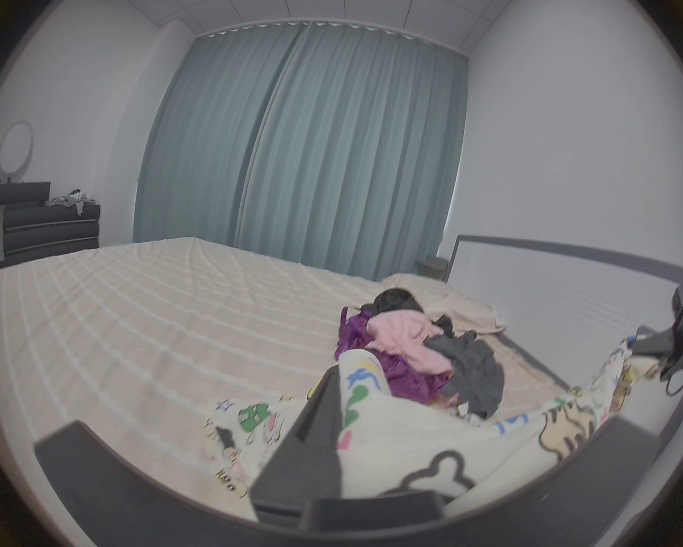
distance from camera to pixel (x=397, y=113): 131 centimeters
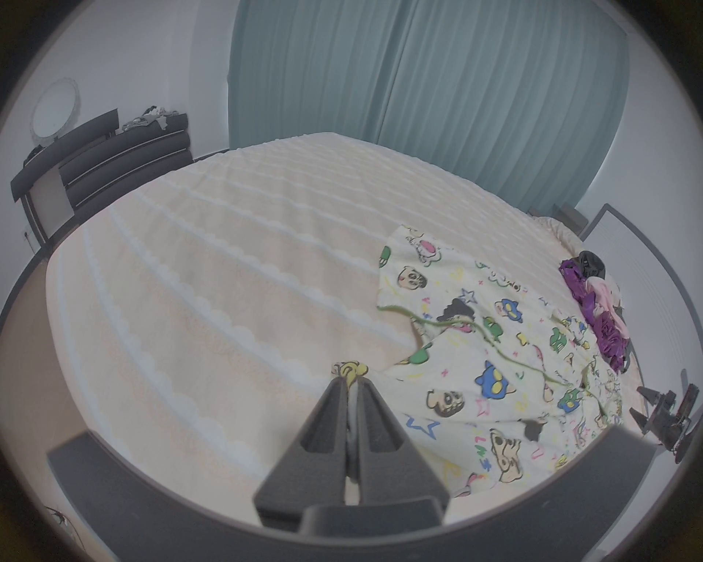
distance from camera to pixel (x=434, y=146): 112 centimeters
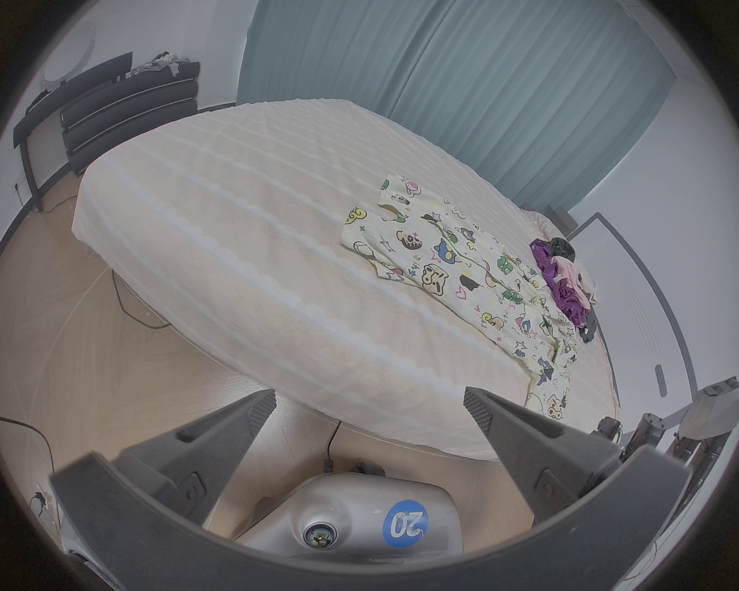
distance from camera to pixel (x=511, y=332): 30 centimeters
